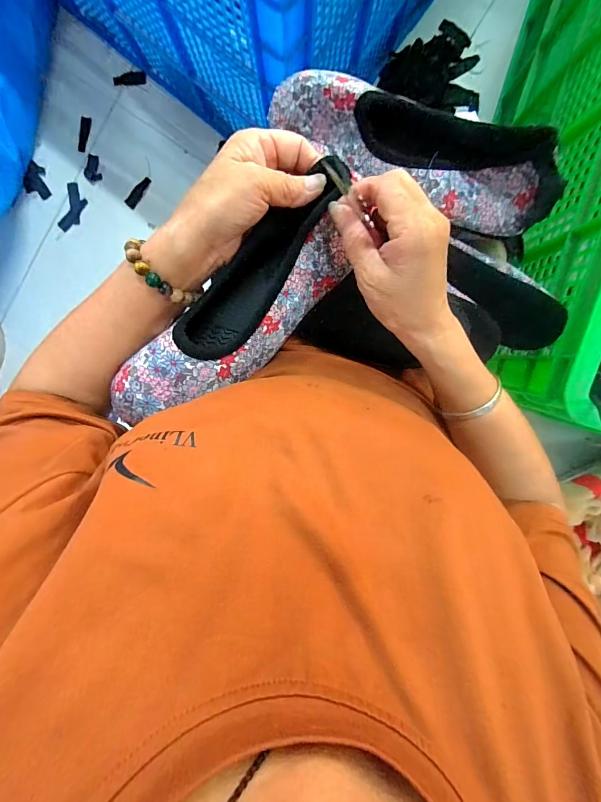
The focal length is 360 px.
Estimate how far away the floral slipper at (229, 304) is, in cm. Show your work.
Opposite edges: (339, 195), (123, 425)
True span across the line of sight ≈ 24.1 cm
Apparent span = √((339 − 123)² + (425 − 195)²) = 316 px
Depth = focal length × true span ÷ apparent span = 360 × 24.1 ÷ 316 = 27.5 cm
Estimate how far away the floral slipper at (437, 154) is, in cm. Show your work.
Opposite edges: (268, 113), (564, 191)
True span across the line of sight ≈ 27.3 cm
Apparent span = √((564 − 268)² + (191 − 113)²) = 306 px
Depth = focal length × true span ÷ apparent span = 360 × 27.3 ÷ 306 = 32.1 cm
